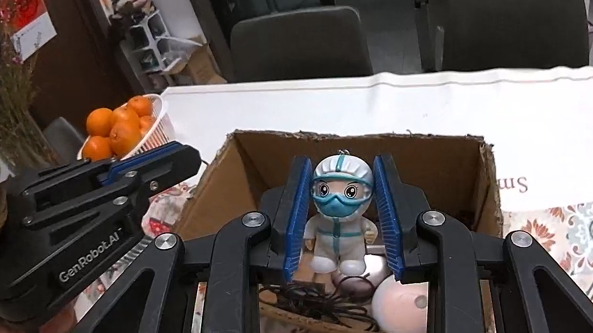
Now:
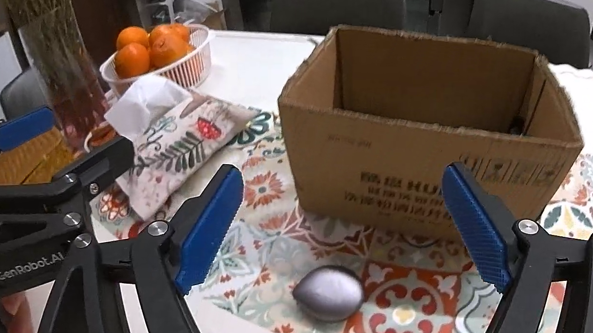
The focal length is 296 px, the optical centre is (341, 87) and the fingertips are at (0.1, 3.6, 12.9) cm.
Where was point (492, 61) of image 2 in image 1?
[420, 152]
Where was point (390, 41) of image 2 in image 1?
[291, 143]
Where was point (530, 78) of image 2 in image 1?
[478, 165]
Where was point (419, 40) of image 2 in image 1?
[321, 142]
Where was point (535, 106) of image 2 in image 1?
[483, 202]
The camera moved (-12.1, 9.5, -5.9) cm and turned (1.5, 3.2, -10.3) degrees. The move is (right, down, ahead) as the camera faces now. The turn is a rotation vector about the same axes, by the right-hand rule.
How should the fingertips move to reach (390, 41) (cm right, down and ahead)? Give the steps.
Match in image 1: (291, 143)
Lens distortion: small
Corrected for the turn = (291, 143) rotated by (-1.5, -3.2, 10.3) degrees = (263, 140)
Parallax in x = 263 − 390 = -127 px
Pixels from centre = 263 − 341 = -78 px
Depth = (focal length × move right − pixels from centre × move ahead) / parallax = (296 × (-12.1) − (-78) × (-5.9)) / (-127) = (-3581.6 − 460.2) / (-127) = -4041.8 / (-127) = 31.8 cm
Right of the camera ≈ 5.4 cm
Down from the camera ≈ -5.1 cm
Offset = (right, down, depth) − fingertips = (5.4, -5.1, 31.8) − (0.1, 3.6, 12.9) = (5.3, -8.7, 18.9) cm
Between the fingers? no
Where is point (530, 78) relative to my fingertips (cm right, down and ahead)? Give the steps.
Match in image 1: (478, 165)
Lens distortion: too large to triangulate
Depth by eye ≈ 27.5 cm
Right of the camera ≈ 20.6 cm
Down from the camera ≈ -1.0 cm
Offset = (right, down, depth) − fingertips = (20.6, -1.0, 27.5) − (0.1, 3.6, 12.9) = (20.5, -4.6, 14.6) cm
Between the fingers? no
